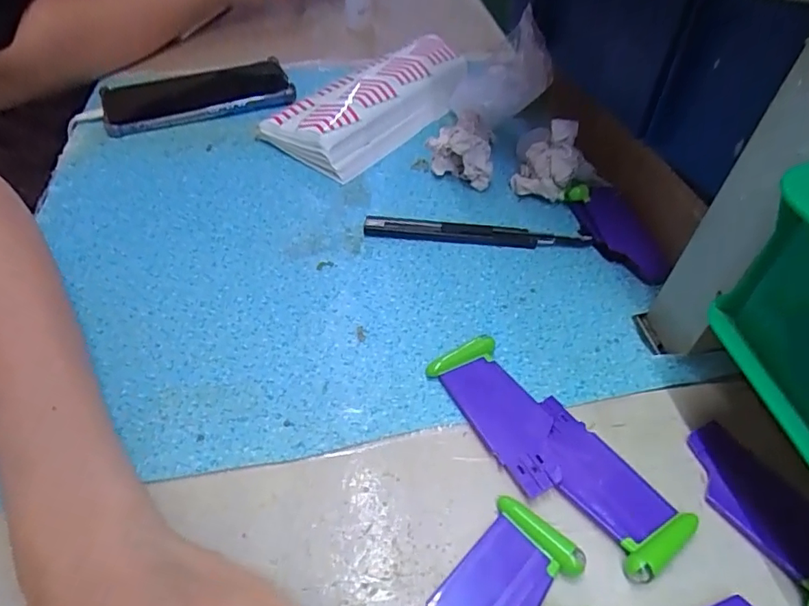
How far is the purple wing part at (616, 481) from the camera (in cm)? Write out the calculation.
Edge pixels: (541, 402), (696, 530)
True size ≈ 9.9 cm
Size in pixels = sqrt((696 - 541)^2 + (530 - 402)^2) = 201 px
Focal length ≈ 520 px
Distance from the camera = focal length * true size / size in pixels = 520 * 9.9 / 201 = 25.6 cm
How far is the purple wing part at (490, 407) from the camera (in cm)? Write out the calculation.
Edge pixels: (444, 353), (553, 486)
True size ≈ 9.3 cm
Size in pixels = sqrt((553 - 444)^2 + (486 - 353)^2) = 172 px
Distance from the camera = focal length * true size / size in pixels = 520 * 9.3 / 172 = 28.1 cm
